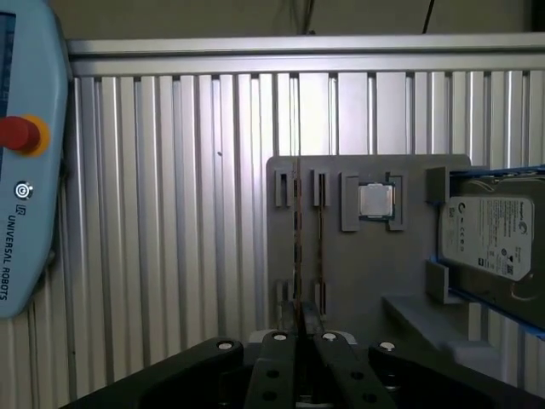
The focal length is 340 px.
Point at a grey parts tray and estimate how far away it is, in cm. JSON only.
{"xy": [373, 260], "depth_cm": 34.0}
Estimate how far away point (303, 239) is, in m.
0.338
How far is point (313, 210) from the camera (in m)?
0.336
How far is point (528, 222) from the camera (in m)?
0.222
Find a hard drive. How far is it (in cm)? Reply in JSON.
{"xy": [492, 216], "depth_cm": 25.6}
